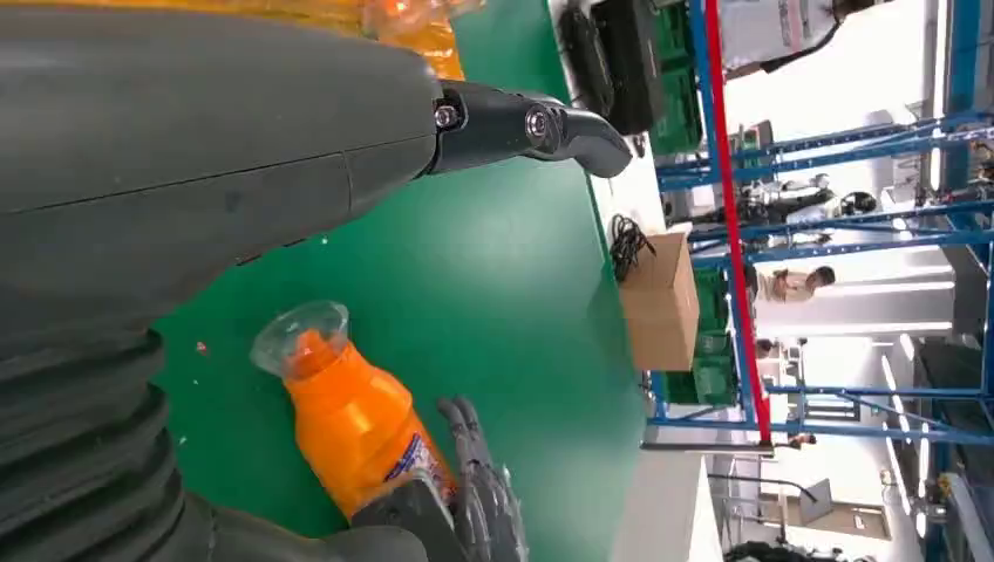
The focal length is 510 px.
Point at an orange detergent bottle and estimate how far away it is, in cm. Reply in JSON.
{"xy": [363, 441], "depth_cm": 32.4}
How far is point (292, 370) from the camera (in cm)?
31.7
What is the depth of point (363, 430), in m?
0.33
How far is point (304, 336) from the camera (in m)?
0.32
